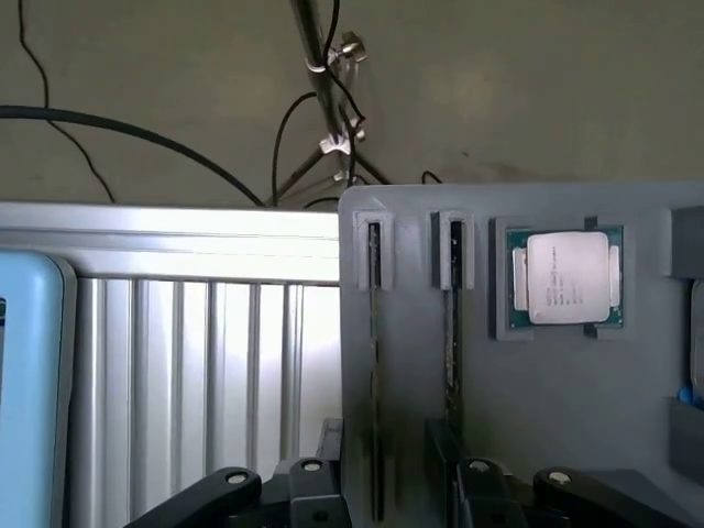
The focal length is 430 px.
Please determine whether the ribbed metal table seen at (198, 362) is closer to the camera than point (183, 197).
yes

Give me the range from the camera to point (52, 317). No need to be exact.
19 centimetres

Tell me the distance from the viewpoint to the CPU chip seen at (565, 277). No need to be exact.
20 centimetres

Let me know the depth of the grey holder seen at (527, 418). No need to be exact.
21 centimetres

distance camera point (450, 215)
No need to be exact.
19 centimetres

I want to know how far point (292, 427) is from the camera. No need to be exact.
22 centimetres

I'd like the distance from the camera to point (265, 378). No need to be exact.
22 centimetres

